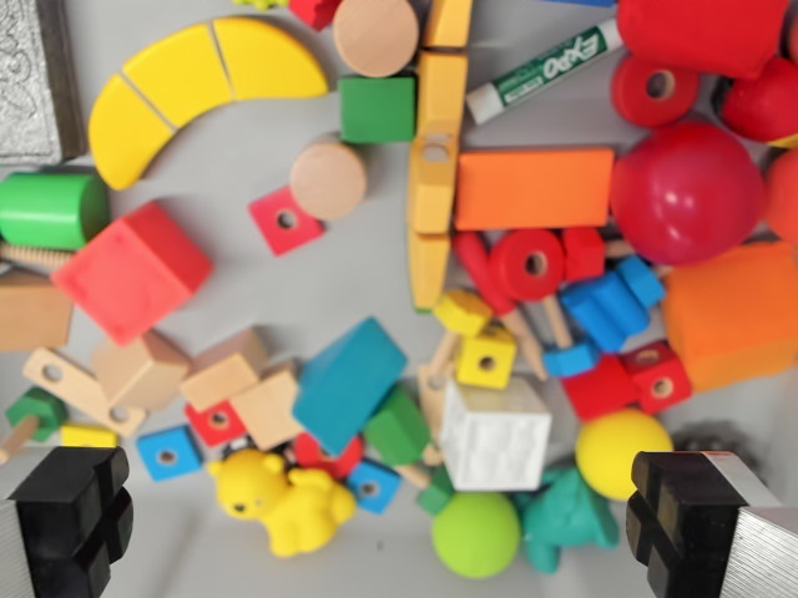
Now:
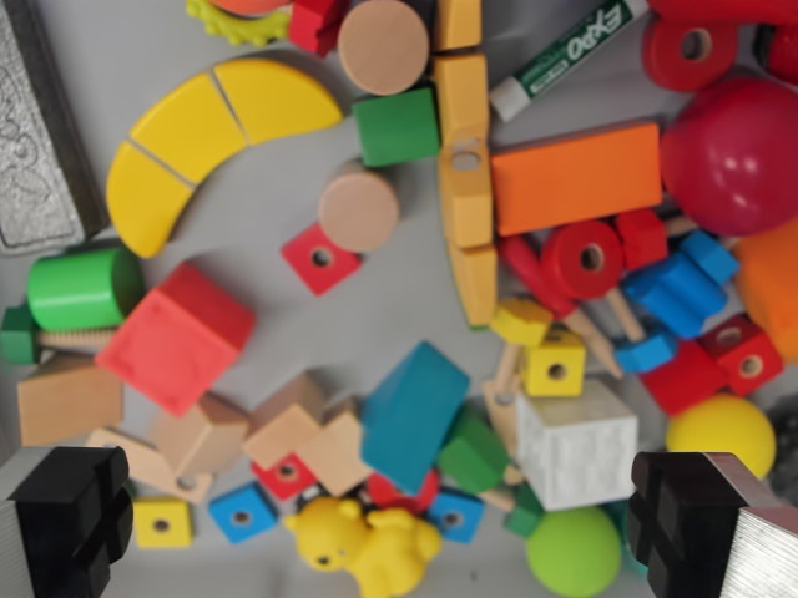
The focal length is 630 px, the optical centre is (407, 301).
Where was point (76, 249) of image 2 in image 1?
[51, 170]
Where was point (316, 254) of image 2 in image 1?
[281, 216]
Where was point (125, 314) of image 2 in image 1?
[87, 240]
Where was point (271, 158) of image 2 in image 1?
[253, 117]
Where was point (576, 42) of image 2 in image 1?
[553, 63]
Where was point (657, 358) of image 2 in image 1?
[579, 365]
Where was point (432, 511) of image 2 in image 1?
[351, 478]
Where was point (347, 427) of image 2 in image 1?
[283, 386]
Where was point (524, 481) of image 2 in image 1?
[441, 463]
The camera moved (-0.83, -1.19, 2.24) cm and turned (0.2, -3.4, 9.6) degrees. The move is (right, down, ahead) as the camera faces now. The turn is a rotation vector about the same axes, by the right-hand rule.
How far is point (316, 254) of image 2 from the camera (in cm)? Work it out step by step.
In image 1: (281, 216)
Lens distortion: small
Without the rotation = (281, 216) rotated by (-0.2, 3.4, -9.6) degrees = (307, 238)
Shift in y = 238 - 254 = -16 px
Pixels from centre = 238 - 301 = -63 px
Depth = (focal length * move down - pixels from centre * move ahead) / shift = (630 * (-1.19) - (-63) * 2.24) / (-16) = (-749.7 - (-141.12)) / (-16) = -608.58 / (-16) = 38.0 cm
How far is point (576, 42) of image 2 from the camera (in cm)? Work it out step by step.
In image 1: (553, 63)
Lens distortion: small
Without the rotation = (553, 63) rotated by (-0.2, 3.4, -9.6) degrees = (550, 38)
Shift in x = 550 - 576 = -26 px
Pixels from centre = 550 - 407 = 143 px
Depth = (focal length * move right - pixels from centre * move ahead) / shift = (630 * (-0.83) - 143 * 2.24) / (-26) = (-522.9 - 320.32) / (-26) = -843.22 / (-26) = 32.4 cm
